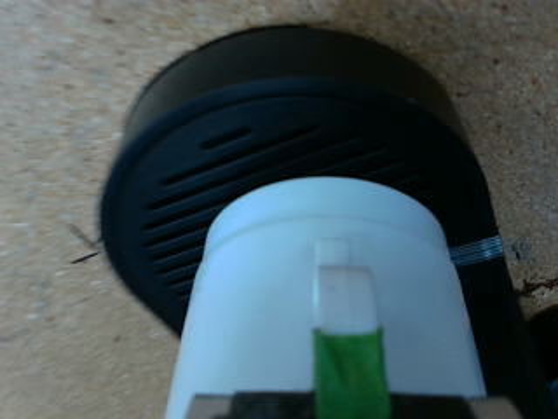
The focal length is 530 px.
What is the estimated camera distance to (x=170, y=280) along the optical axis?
0.177m

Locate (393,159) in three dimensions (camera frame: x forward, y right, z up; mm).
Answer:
(144, 28, 13)

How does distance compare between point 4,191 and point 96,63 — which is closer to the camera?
point 96,63

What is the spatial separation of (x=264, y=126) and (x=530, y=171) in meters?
0.104

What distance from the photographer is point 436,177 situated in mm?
148

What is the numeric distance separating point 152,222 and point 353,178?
0.061 meters

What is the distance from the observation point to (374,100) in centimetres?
13.2

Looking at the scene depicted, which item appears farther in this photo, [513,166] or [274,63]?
[513,166]

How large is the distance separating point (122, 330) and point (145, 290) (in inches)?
3.15

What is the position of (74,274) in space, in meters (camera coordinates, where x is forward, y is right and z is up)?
(0.221, -0.088, -0.027)

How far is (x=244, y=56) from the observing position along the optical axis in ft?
0.459

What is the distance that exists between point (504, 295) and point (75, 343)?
0.630 ft

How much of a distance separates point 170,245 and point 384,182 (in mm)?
68

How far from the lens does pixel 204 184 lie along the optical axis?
0.149 m

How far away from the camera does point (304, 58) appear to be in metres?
0.136

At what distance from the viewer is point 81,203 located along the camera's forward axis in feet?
0.636

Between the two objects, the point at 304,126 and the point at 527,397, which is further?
the point at 527,397

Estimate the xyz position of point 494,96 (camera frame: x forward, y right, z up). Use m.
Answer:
(0.166, 0.064, 0.035)

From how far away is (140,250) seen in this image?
0.166 meters

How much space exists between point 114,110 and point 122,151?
0.105 feet

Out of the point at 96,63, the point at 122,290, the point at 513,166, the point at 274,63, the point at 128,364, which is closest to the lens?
the point at 274,63

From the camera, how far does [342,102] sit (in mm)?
132

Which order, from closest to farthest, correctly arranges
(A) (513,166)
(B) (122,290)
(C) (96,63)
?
1. (C) (96,63)
2. (A) (513,166)
3. (B) (122,290)
